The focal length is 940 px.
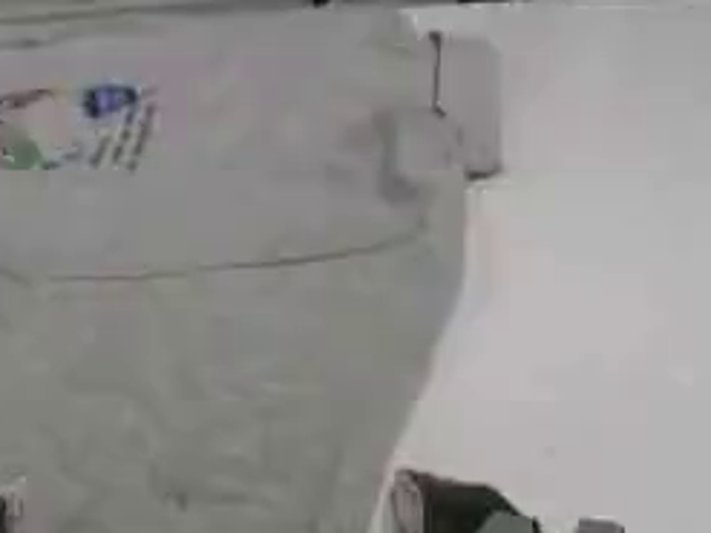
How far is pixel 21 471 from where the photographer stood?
0.243m

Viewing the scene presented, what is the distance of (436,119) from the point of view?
1.504 ft

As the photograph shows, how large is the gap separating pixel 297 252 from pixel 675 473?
0.512ft

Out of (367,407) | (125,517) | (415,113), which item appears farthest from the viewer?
(415,113)

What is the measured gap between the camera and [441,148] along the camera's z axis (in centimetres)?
42.8

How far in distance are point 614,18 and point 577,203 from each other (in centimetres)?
32.2

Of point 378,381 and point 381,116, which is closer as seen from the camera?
point 378,381

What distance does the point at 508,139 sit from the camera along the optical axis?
46.4 cm

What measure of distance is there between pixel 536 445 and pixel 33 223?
22.4 centimetres

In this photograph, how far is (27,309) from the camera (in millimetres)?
315

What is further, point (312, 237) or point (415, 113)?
point (415, 113)

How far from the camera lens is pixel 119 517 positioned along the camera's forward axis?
0.752 feet

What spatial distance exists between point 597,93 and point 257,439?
1.108 feet

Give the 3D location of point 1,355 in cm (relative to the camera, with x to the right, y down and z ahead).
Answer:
(-11.4, 2.9, 29.0)

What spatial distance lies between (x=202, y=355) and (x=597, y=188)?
0.646 ft

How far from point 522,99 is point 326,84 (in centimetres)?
10.4

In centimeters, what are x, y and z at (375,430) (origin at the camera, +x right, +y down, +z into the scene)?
(0.5, 4.5, 26.2)

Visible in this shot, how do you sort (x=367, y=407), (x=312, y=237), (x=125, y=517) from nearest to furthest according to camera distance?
1. (x=125, y=517)
2. (x=367, y=407)
3. (x=312, y=237)

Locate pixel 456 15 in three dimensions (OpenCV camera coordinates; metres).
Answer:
(0.069, -0.179, 0.701)

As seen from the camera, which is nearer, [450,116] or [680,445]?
[680,445]

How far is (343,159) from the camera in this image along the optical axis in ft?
1.413

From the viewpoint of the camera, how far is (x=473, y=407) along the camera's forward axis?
10.75 inches

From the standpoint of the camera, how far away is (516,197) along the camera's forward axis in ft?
1.324
